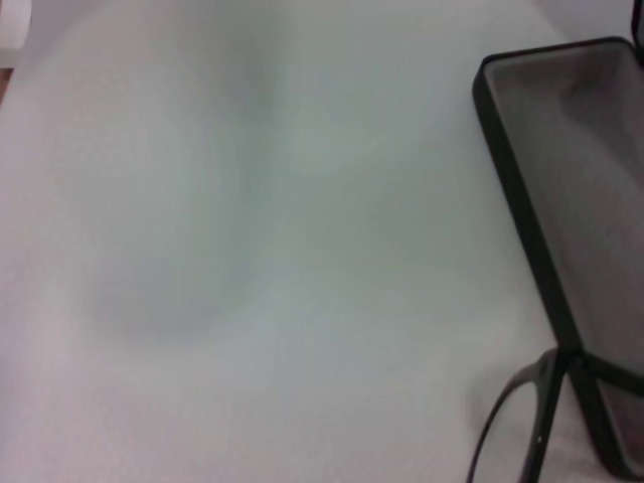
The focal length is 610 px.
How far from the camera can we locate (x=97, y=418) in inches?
8.25

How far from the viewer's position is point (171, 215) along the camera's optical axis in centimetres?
23.5

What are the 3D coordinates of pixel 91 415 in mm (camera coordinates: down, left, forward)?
(59, 81, 210)

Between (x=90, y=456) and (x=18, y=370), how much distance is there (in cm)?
3.9

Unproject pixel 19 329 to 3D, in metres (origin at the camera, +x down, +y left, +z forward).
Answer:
(0.031, 0.109, 0.217)

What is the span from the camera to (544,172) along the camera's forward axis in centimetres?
23.7

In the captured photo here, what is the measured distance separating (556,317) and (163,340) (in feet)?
0.47

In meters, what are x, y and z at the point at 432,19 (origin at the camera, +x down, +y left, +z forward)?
(-0.100, -0.046, 0.275)

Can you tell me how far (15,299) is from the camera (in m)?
0.22

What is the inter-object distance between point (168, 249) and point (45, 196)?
0.05m

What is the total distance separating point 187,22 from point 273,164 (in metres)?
0.08

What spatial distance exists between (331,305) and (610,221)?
0.11 m

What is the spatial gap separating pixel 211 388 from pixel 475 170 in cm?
13.5

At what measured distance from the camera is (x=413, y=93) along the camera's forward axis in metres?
0.26

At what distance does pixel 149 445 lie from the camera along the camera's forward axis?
8.19 inches

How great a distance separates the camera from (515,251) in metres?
0.24

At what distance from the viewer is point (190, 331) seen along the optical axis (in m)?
0.22

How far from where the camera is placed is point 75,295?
0.730ft
